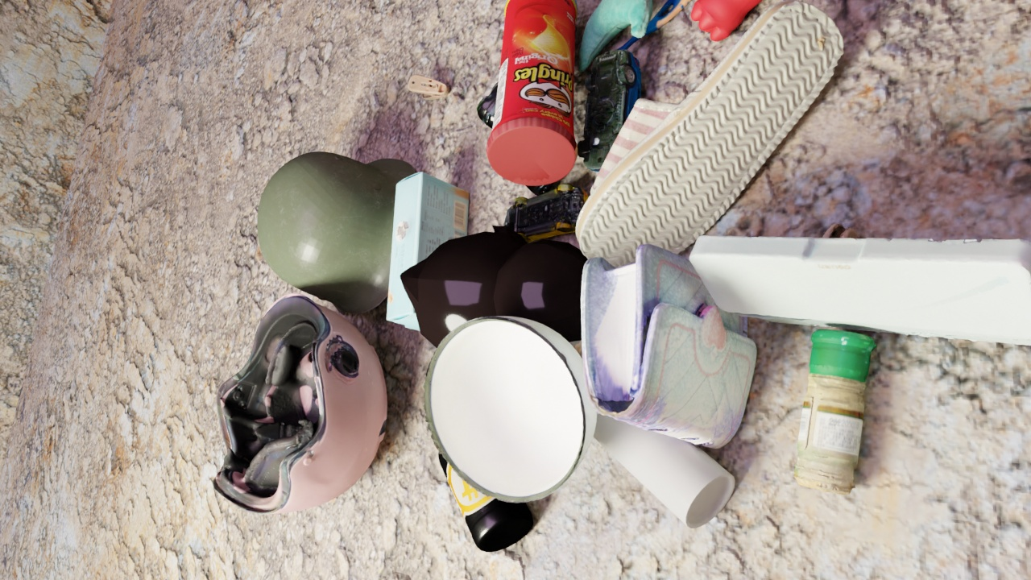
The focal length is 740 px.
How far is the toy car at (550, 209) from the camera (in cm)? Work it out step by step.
Endpoints: (504, 220), (585, 201)
Real size ≈ 8.6 cm
Size in pixels = √((585 - 504)² + (220 - 201)²) = 83 px
Depth = focal length · real size / size in pixels = 740 · 8.6 / 83 = 76.7 cm
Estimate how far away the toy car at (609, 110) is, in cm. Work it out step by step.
Endpoints: (613, 50), (598, 171)
Real size ≈ 11.9 cm
Size in pixels = √((613 - 598)² + (171 - 50)²) = 122 px
Depth = focal length · real size / size in pixels = 740 · 11.9 / 122 = 72.2 cm
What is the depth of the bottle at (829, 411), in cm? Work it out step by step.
Endpoints: (845, 330), (821, 490)
Real size ≈ 11.3 cm
Size in pixels = √((845 - 821)² + (490 - 330)²) = 162 px
Depth = focal length · real size / size in pixels = 740 · 11.3 / 162 = 51.6 cm
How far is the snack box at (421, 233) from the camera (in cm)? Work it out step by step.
Endpoints: (428, 174), (416, 331)
Real size ≈ 18.2 cm
Size in pixels = √((428 - 416)² + (331 - 174)²) = 157 px
Depth = focal length · real size / size in pixels = 740 · 18.2 / 157 = 85.8 cm
